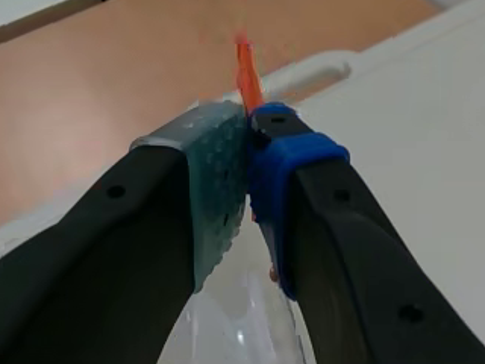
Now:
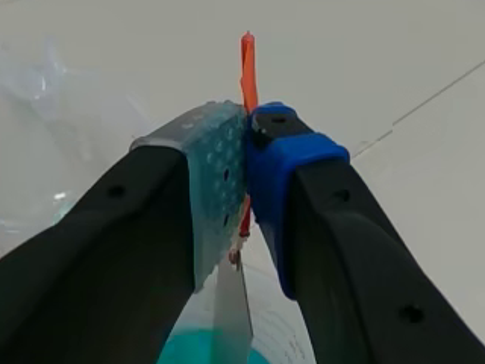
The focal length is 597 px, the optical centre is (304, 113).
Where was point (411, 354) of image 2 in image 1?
on the gripper
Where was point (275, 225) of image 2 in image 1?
on the gripper
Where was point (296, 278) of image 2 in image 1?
on the gripper
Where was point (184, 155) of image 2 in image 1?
on the gripper
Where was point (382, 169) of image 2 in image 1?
out of view
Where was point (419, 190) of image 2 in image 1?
out of view
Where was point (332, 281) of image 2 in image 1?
on the gripper
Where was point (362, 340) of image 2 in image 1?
on the gripper
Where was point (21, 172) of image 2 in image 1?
out of view
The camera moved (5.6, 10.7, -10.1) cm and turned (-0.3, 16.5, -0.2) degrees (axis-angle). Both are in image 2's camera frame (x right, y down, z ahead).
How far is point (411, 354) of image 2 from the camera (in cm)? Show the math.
Match in image 1: it moves with the camera, so can't triangulate
Estimated depth ≈ 6.1 cm
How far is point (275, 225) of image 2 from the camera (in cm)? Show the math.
Match in image 1: it moves with the camera, so can't triangulate
Estimated depth ≈ 10.9 cm
